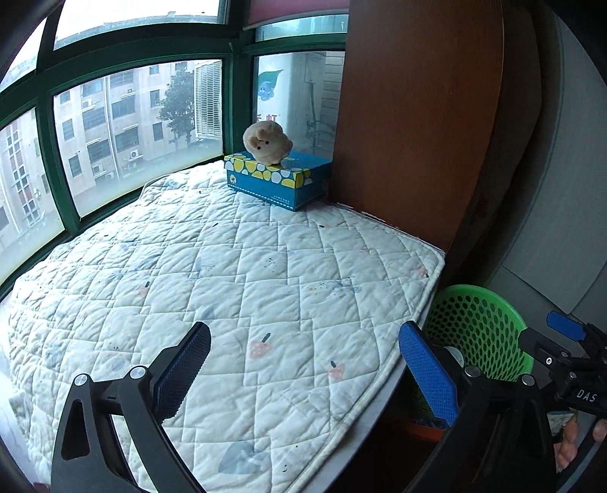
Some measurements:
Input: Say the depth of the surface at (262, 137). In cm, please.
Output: 37.8
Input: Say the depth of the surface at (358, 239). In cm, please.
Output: 42.3
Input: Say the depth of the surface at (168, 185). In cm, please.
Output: 56.8
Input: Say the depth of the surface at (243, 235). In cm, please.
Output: 41.7
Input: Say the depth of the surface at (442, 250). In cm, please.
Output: 41.9
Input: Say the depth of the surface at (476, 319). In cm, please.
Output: 42.6
